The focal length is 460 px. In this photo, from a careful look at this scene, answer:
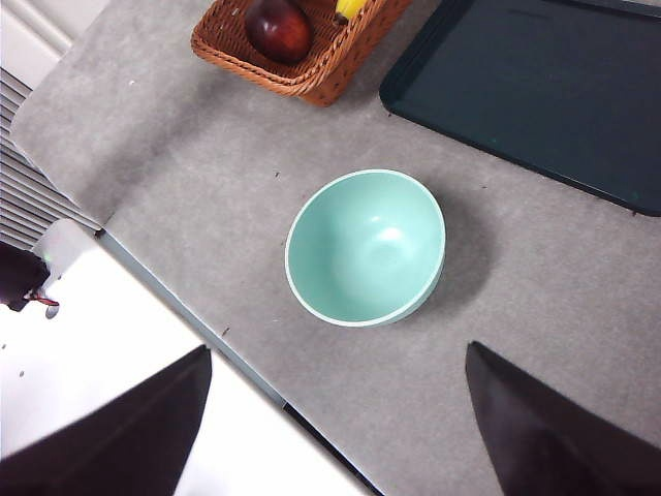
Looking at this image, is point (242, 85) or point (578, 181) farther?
point (242, 85)

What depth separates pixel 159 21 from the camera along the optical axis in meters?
0.640

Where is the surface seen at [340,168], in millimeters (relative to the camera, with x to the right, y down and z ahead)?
(1, -72, 430)

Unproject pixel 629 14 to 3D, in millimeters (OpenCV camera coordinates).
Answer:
(233, -186, 373)

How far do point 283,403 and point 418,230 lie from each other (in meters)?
0.173

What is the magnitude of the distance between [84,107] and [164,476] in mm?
659

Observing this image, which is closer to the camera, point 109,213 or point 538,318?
point 538,318

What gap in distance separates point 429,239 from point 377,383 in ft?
0.370

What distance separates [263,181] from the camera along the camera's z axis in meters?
0.459

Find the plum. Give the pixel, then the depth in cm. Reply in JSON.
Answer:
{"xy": [277, 28], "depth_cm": 45.8}

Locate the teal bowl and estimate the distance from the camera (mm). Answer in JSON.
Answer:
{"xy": [364, 248], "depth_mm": 376}

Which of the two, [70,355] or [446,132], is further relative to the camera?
[70,355]

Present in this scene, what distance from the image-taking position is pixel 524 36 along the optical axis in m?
0.404

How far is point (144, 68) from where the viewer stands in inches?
24.03

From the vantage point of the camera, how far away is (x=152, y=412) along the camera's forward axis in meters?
0.090

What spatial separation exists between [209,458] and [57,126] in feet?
1.681

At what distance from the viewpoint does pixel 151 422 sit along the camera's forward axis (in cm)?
9.0

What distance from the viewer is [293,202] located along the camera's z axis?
1.430 feet

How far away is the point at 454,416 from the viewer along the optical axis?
31.3 cm
